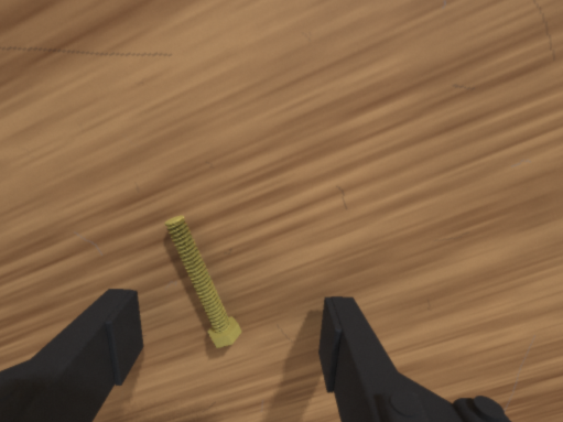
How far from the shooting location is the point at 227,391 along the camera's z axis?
11.0 cm

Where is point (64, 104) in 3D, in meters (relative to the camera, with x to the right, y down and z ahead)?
(-0.059, -0.029, 0.079)

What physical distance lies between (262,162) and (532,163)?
0.077m

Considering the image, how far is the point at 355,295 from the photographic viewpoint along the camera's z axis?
9.9cm

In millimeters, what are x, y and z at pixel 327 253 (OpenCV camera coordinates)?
(14, 14, 94)

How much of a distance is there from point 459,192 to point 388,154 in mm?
25

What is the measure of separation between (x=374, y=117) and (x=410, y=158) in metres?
0.016

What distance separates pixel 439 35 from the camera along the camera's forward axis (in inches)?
3.06

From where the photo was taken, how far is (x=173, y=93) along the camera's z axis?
0.259 feet

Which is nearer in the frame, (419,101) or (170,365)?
(419,101)

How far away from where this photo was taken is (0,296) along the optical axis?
0.311 feet

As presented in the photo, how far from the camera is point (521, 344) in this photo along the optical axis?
0.351 ft

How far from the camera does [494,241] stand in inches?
3.74

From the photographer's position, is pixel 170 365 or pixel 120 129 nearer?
pixel 120 129

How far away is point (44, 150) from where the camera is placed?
0.268 feet

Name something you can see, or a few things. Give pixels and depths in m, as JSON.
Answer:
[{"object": "bolt", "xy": [203, 283], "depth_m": 0.088}]
